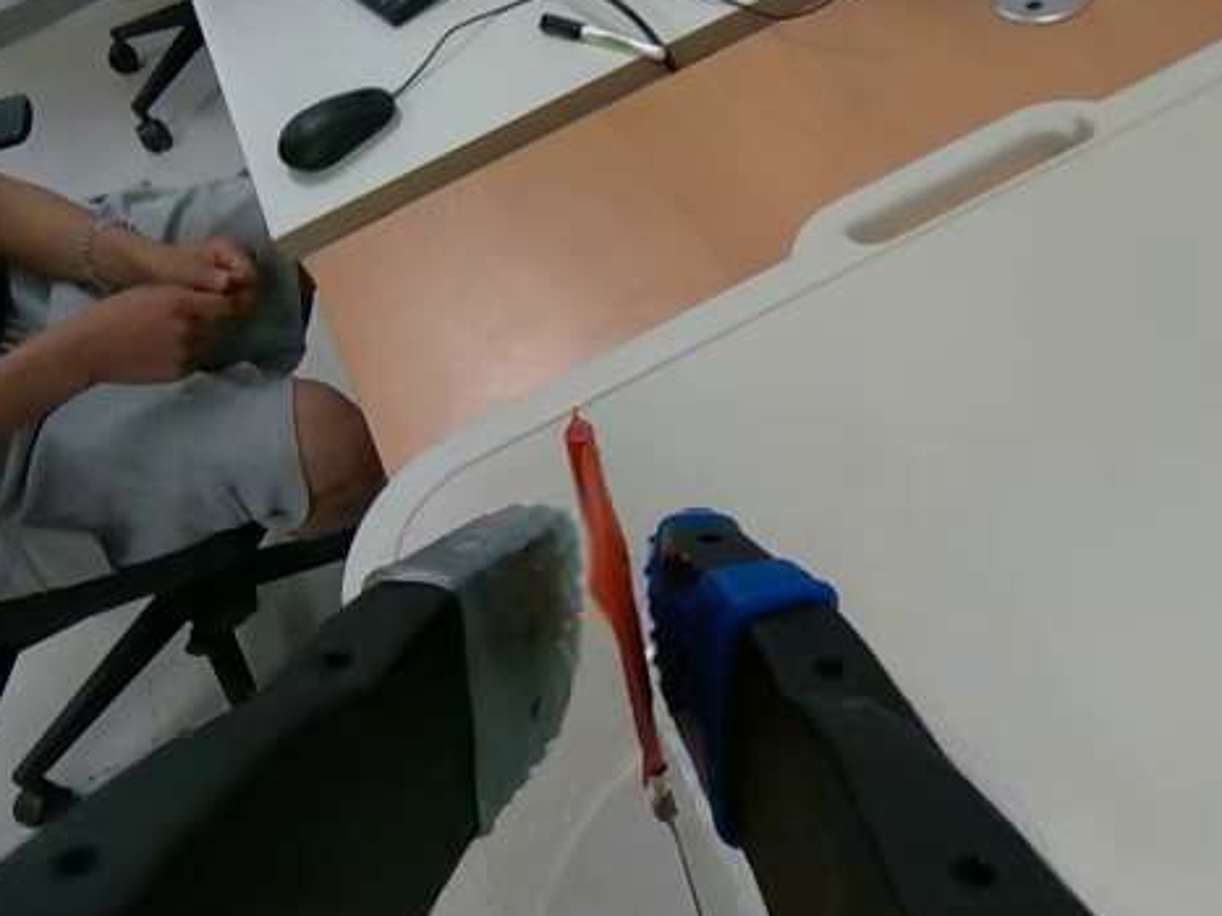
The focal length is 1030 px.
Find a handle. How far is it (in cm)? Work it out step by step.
Pixel: (977, 163)
Edges: (794, 256), (1094, 106)
Apparent size = sqrt((1094 - 794)^2 + (256 - 106)^2) = 335 px
True size: about 13.5 cm
Depth = focal length * true size / apparent size = 1030 * 13.5 / 335 = 41.5 cm
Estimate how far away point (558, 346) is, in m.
0.691
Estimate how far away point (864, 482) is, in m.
0.327
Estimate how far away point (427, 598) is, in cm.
9.8
